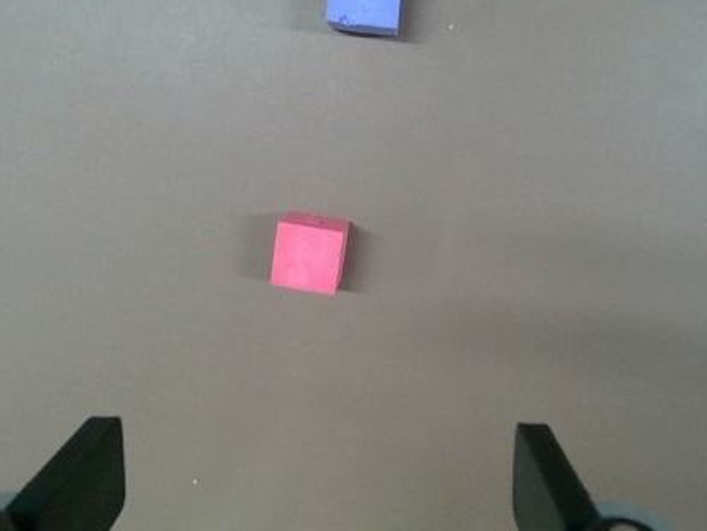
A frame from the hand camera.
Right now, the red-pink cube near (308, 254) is 0.43 m from the gripper tips.
